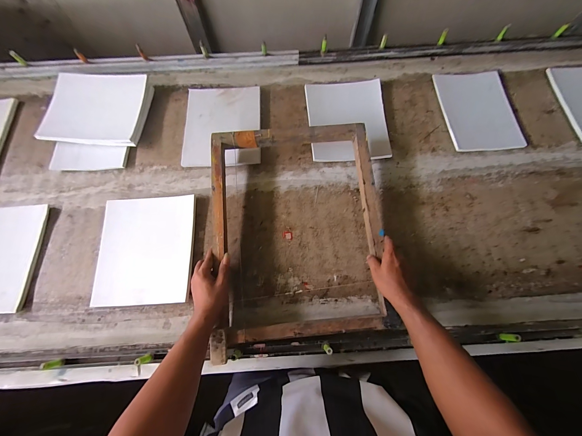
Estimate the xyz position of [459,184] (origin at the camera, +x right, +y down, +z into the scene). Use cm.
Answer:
(45.0, -9.0, 67.7)

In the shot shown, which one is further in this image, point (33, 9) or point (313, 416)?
point (33, 9)

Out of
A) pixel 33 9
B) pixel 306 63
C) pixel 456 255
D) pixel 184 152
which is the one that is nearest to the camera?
pixel 456 255

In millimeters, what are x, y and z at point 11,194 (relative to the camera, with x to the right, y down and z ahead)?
(-744, -63, 675)

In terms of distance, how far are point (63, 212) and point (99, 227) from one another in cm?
11.0

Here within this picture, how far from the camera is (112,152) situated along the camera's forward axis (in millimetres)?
697

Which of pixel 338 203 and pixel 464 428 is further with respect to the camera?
pixel 338 203

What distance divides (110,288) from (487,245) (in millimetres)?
912

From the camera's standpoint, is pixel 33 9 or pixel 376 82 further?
pixel 33 9

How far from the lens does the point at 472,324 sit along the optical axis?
57.9 centimetres

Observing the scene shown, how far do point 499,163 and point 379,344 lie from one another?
0.585m

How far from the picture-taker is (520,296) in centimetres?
57.3

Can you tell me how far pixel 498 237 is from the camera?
24.43 inches

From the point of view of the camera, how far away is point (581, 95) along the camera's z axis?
72.1cm

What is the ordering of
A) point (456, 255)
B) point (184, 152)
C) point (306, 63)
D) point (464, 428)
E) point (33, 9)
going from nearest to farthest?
point (464, 428) → point (456, 255) → point (184, 152) → point (306, 63) → point (33, 9)

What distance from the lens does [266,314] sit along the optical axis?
588 mm

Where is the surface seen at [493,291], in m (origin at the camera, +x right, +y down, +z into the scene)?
(0.470, 0.170, 0.588)

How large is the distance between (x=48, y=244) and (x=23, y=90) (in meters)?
0.504

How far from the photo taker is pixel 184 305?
0.599 metres

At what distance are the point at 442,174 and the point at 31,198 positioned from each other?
3.595 ft

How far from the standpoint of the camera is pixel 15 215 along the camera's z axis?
625 millimetres

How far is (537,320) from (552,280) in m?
0.108

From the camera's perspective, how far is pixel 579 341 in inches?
21.37
